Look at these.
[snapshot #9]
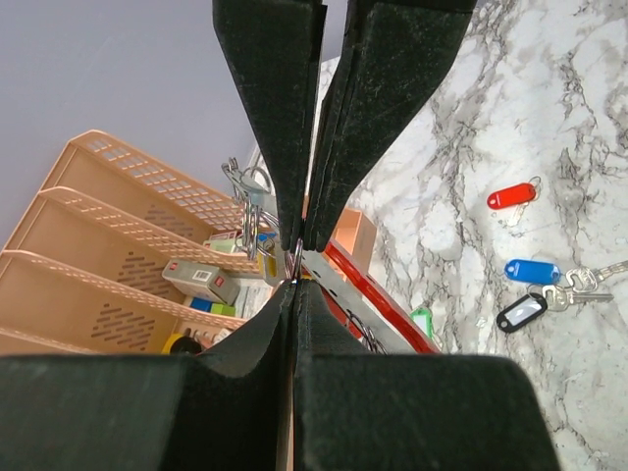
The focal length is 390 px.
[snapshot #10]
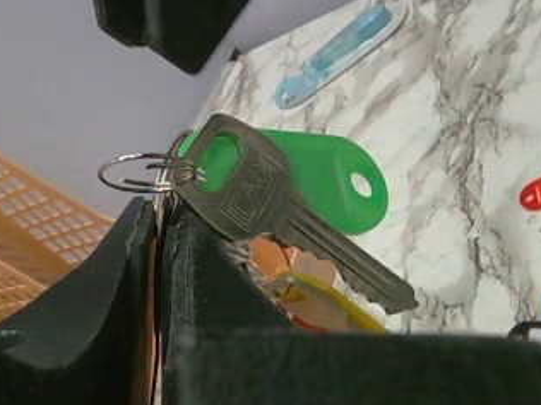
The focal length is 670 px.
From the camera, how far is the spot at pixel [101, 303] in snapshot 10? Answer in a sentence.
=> Relative to the camera, the spot at pixel [101, 303] in snapshot 10 sits at a depth of 8.7 cm.
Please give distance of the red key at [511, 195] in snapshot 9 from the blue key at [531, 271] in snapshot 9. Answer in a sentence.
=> As the crow flies, the red key at [511, 195] in snapshot 9 to the blue key at [531, 271] in snapshot 9 is 9.1 cm.
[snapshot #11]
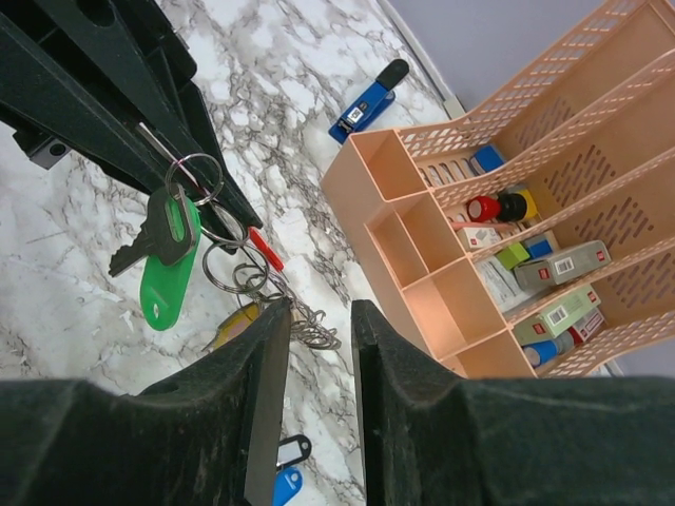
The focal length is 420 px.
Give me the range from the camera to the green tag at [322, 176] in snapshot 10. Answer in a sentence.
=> The distance from the camera to the green tag at [322, 176] in snapshot 10 comes out to 13.6 cm.
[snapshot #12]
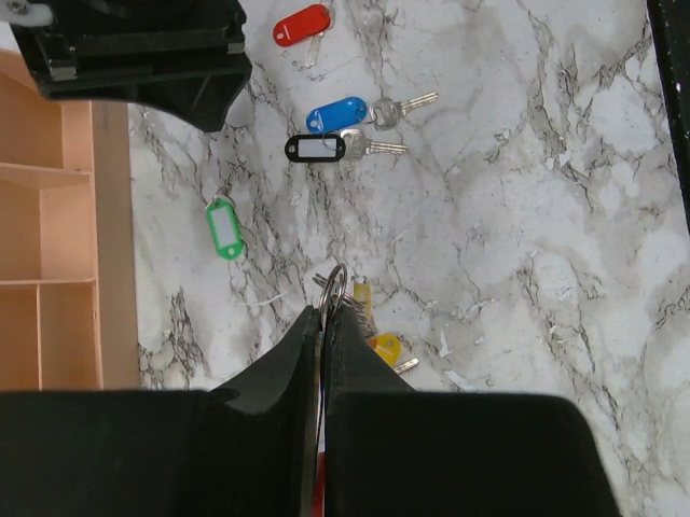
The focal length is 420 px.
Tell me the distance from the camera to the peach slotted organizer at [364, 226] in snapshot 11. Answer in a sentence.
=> From the lens, the peach slotted organizer at [364, 226] in snapshot 11 is about 44.6 cm away.
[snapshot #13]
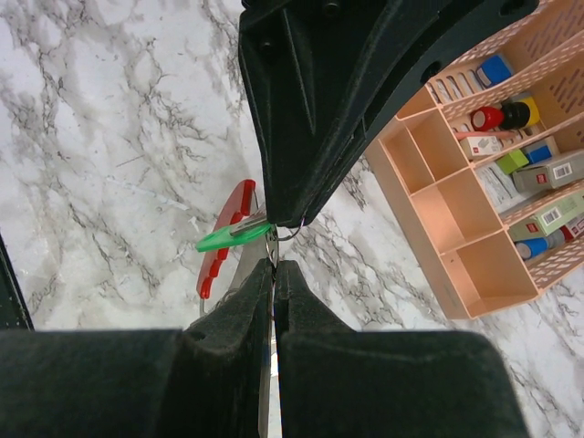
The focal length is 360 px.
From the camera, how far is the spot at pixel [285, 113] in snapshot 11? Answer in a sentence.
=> The distance between the lens and the spot at pixel [285, 113] in snapshot 11 is 52.4 cm.
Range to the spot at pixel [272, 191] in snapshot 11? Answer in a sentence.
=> Looking through the camera, the spot at pixel [272, 191] in snapshot 11 is about 46.7 cm away.
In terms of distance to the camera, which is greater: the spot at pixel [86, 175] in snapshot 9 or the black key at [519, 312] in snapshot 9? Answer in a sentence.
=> Comparing how far the spot at pixel [86, 175] in snapshot 9 and the black key at [519, 312] in snapshot 9 are from the camera, the farther is the spot at pixel [86, 175] in snapshot 9.
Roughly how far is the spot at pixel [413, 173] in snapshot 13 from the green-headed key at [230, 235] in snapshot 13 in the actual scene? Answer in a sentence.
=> The real-world distance between the spot at pixel [413, 173] in snapshot 13 and the green-headed key at [230, 235] in snapshot 13 is approximately 34.2 cm.
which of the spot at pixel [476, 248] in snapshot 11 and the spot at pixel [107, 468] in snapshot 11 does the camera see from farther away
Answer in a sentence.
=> Of the spot at pixel [476, 248] in snapshot 11 and the spot at pixel [107, 468] in snapshot 11, the one with the larger depth is the spot at pixel [476, 248] in snapshot 11.
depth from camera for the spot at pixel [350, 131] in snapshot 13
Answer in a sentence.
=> The spot at pixel [350, 131] in snapshot 13 appears at a camera distance of 12.9 cm.
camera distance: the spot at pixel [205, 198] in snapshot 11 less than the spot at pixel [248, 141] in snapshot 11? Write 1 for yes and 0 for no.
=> 1
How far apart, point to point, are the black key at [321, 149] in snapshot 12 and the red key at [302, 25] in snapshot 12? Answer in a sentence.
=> The distance from the black key at [321, 149] in snapshot 12 to the red key at [302, 25] in snapshot 12 is 10.4 cm.
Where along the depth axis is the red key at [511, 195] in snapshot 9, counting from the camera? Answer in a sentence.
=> The depth of the red key at [511, 195] in snapshot 9 is 41.2 cm.
